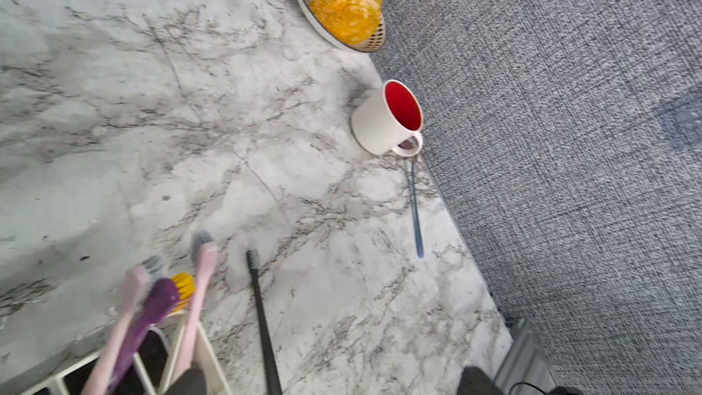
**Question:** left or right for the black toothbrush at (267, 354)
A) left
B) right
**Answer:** A

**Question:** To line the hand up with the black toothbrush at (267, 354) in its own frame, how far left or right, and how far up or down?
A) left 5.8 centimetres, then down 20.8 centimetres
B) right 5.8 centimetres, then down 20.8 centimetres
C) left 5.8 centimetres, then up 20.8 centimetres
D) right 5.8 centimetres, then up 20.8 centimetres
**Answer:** A

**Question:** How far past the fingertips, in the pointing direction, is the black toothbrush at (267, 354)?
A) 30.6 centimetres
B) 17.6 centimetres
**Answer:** B

